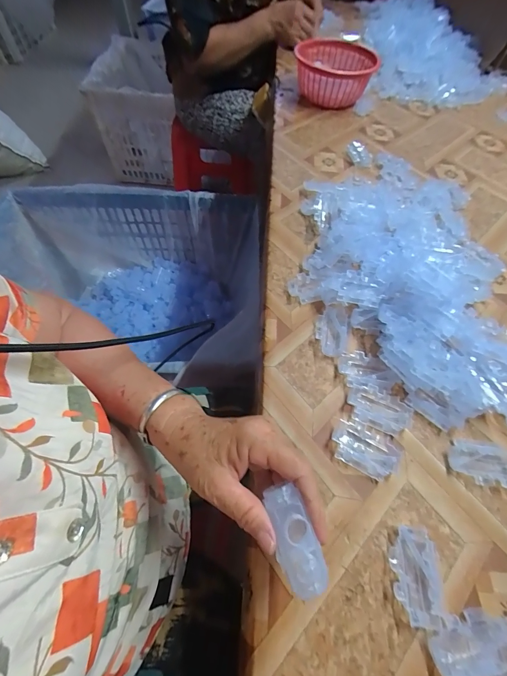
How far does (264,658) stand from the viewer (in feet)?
0.778

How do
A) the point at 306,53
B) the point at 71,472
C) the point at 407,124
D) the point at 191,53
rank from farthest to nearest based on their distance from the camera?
1. the point at 191,53
2. the point at 306,53
3. the point at 407,124
4. the point at 71,472

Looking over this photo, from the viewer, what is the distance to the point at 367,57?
68.5cm

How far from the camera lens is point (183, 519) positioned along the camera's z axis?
364mm

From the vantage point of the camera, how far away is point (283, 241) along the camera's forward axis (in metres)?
0.482

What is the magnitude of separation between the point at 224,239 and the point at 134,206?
0.327 meters

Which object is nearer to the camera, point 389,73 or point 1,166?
point 389,73

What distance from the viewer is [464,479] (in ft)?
1.024

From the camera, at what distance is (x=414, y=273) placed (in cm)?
34.8

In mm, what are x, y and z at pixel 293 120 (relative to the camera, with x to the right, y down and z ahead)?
(89, -481, 668)

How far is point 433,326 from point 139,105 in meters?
1.699

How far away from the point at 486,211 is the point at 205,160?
1366 mm

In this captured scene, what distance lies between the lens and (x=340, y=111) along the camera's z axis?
0.686 m

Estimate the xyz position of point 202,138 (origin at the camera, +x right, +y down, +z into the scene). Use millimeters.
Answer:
(-185, -728, 1100)

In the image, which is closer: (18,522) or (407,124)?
(18,522)

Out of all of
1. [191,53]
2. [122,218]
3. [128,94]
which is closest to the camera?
[191,53]

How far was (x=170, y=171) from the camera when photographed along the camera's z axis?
166.2 cm

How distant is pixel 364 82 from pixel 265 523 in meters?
0.856

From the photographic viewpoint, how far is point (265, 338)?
388 millimetres

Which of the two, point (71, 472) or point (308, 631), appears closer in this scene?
point (71, 472)

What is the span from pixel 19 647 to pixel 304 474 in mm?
182

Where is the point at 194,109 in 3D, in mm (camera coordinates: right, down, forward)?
(-197, -760, 1003)

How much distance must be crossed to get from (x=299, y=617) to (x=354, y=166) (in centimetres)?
66.7
